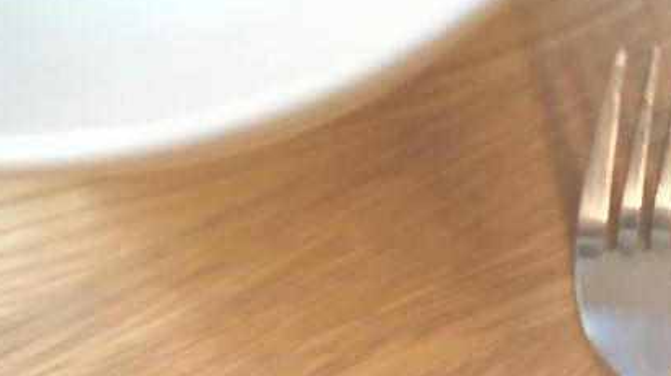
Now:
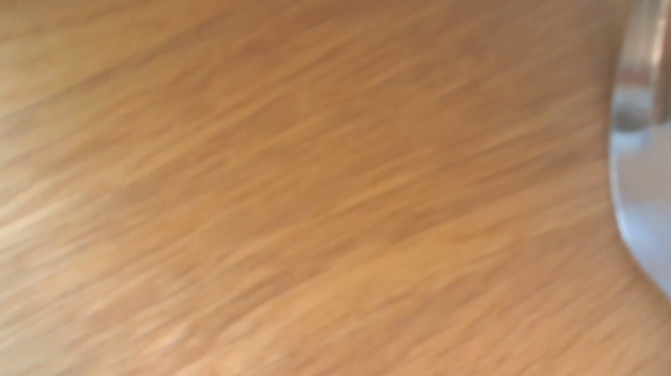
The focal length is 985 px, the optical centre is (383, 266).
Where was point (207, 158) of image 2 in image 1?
[284, 276]
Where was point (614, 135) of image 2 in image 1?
[578, 259]
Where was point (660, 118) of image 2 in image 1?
[610, 246]
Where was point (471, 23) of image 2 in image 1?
[473, 181]
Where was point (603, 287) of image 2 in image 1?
[572, 370]
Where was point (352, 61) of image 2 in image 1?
[389, 207]
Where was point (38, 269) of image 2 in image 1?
[161, 357]
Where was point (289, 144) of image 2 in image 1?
[343, 266]
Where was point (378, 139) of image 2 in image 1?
[407, 262]
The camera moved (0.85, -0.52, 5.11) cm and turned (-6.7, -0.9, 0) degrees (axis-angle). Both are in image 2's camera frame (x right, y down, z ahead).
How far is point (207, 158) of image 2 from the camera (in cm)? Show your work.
Match in image 1: (284, 276)
Lens distortion: small
With the camera's turn undone = (284, 276) rotated by (6.7, 0.9, 0) degrees = (299, 160)
Disparity in x = 299 - 207 = 92 px
Pixels from centre = 299 - 383 = -84 px
Depth = (focal length × move right - pixels from centre × move ahead) / disparity = (985 × 0.85 - (-84) × 5.11) / 92 = (837.25 - (-429.24)) / 92 = 1266.49 / 92 = 13.8 cm
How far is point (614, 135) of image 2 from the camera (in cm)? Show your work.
Match in image 1: (578, 259)
Lens distortion: small
With the camera's turn undone = (578, 259) rotated by (6.7, 0.9, 0) degrees = (596, 143)
Disparity in x = 596 - 614 = -18 px
Pixels from centre = 596 - 383 = 213 px
Depth = (focal length × move right - pixels from centre × move ahead) / disparity = (985 × 0.85 - 213 × 5.11) / (-18) = (837.25 - 1088.43) / (-18) = -251.18 / (-18) = 14.0 cm
